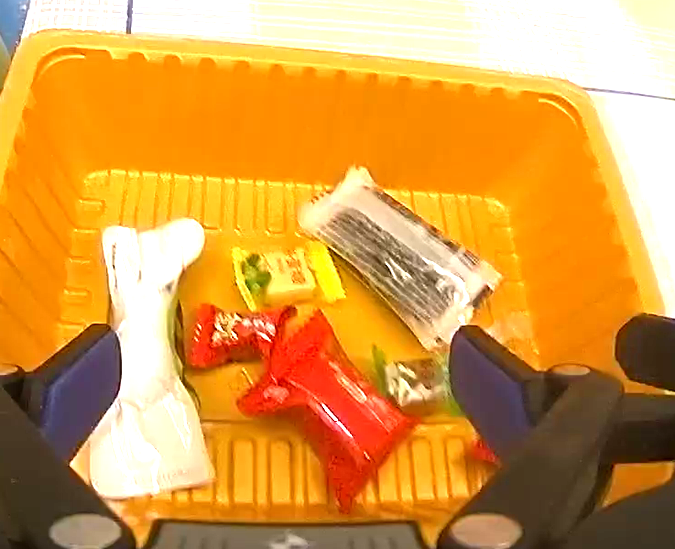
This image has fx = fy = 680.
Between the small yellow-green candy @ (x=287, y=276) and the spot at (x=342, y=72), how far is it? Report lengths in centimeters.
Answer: 9.3
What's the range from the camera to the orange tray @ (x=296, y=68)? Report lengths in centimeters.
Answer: 28.8
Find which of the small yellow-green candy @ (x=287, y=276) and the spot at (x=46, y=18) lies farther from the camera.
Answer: spot at (x=46, y=18)
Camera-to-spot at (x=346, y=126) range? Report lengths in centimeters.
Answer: 31.2
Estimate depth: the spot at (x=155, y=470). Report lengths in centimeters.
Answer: 23.3
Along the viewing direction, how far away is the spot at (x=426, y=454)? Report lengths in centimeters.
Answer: 27.9
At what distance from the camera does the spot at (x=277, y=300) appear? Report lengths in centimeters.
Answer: 29.1
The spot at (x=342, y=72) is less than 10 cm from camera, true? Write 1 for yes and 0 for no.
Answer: 0
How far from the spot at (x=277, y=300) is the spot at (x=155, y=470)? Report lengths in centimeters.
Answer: 9.2
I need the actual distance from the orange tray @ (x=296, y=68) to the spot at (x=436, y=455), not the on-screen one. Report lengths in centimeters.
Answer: 17.7
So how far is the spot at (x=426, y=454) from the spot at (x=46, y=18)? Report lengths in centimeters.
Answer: 31.3
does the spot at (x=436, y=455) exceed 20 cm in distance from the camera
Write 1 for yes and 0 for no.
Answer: 1
